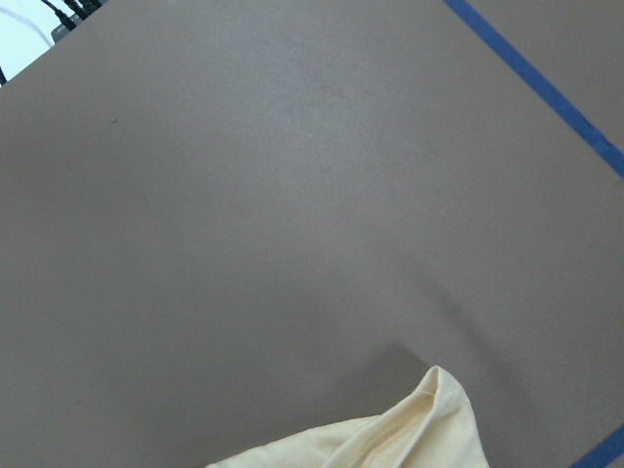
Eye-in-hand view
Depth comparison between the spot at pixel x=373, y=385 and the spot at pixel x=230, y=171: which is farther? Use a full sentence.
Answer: Of the spot at pixel x=373, y=385 and the spot at pixel x=230, y=171, the one farther from the camera is the spot at pixel x=230, y=171.
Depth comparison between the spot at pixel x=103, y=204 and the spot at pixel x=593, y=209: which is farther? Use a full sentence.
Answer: Of the spot at pixel x=103, y=204 and the spot at pixel x=593, y=209, the one farther from the camera is the spot at pixel x=103, y=204.
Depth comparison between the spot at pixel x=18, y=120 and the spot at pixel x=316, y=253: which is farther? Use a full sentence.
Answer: Of the spot at pixel x=18, y=120 and the spot at pixel x=316, y=253, the one farther from the camera is the spot at pixel x=18, y=120.
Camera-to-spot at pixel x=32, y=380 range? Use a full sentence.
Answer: Seen from the camera, the spot at pixel x=32, y=380 lies at a depth of 0.269 m.
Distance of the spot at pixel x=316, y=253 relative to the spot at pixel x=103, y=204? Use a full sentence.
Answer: In the real scene, the spot at pixel x=103, y=204 and the spot at pixel x=316, y=253 are separated by 0.140 m, point to point.
